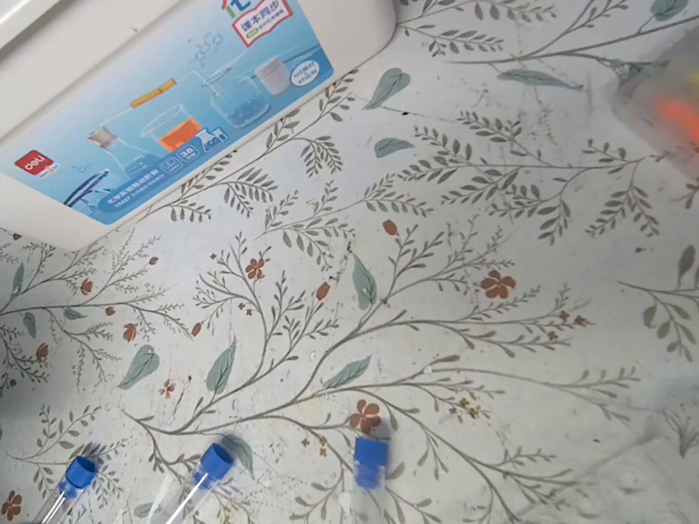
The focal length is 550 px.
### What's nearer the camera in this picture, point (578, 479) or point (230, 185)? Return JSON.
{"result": "point (578, 479)"}

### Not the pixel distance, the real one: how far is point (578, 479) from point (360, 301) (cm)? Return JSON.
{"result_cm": 12.4}

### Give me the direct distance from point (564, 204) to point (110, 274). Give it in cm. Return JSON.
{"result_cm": 28.6}

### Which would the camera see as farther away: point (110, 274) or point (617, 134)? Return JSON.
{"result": "point (110, 274)"}

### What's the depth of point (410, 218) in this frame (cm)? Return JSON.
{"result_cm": 30.9}

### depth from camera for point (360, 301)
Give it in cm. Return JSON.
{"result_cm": 30.3}

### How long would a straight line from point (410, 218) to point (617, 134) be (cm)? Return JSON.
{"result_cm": 10.7}

